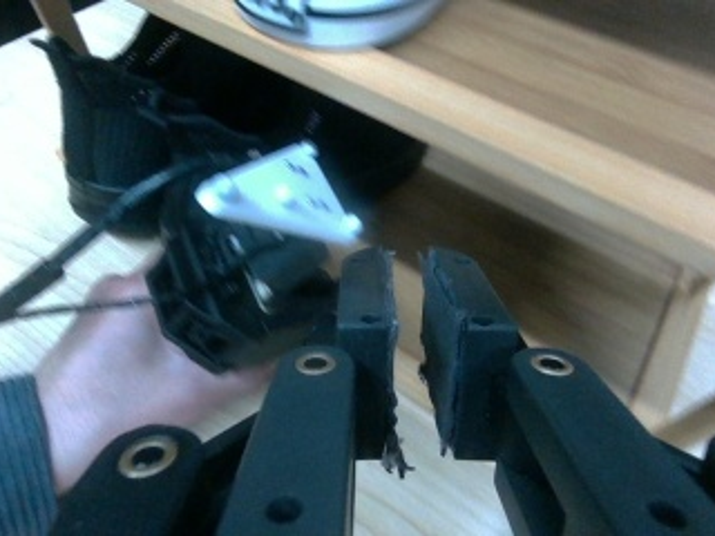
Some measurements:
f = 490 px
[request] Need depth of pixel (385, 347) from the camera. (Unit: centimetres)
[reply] 7.9
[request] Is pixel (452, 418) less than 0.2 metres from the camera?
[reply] Yes
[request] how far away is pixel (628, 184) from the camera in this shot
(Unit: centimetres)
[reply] 12.9
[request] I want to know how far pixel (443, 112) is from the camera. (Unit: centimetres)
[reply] 14.3
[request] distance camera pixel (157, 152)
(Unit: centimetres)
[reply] 29.6
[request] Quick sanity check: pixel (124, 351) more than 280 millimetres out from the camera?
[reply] No
